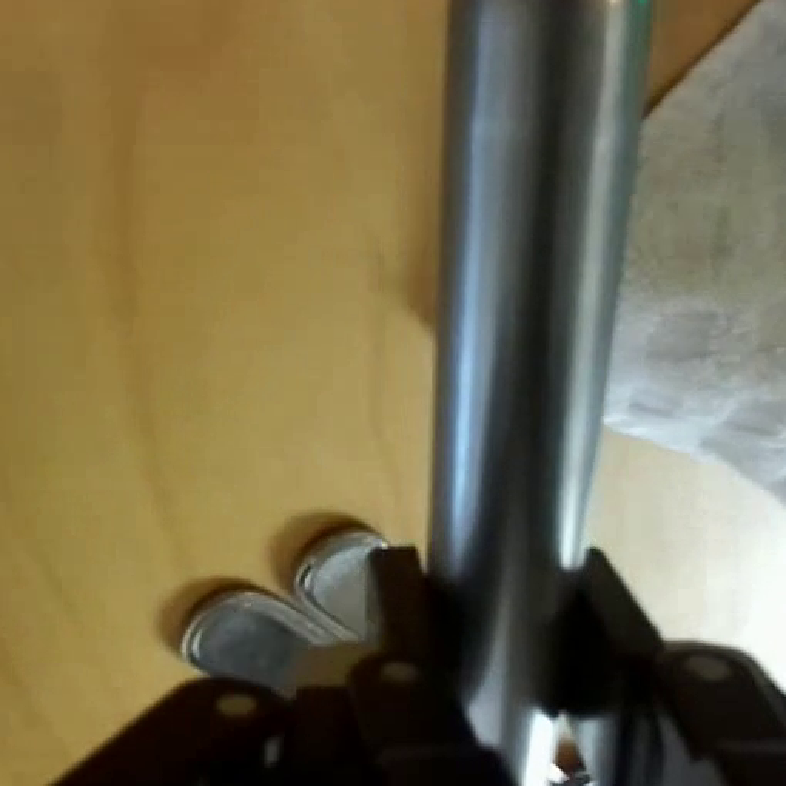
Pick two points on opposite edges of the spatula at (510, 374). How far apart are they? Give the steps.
Real size ~ 1.9 cm
Edge pixels: (439, 371), (606, 380)
Size in pixels = sqrt((606 - 439)**2 + (380 - 371)**2) = 167 px
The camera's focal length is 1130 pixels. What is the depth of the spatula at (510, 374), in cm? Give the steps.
Distance from the camera = focal length * real size / size in pixels = 1130 * 1.9 / 167 = 12.9 cm
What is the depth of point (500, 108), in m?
0.115
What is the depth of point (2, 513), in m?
0.213
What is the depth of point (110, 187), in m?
0.183
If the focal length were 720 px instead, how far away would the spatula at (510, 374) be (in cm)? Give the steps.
Distance from the camera = focal length * real size / size in pixels = 720 * 1.9 / 167 = 8.2 cm
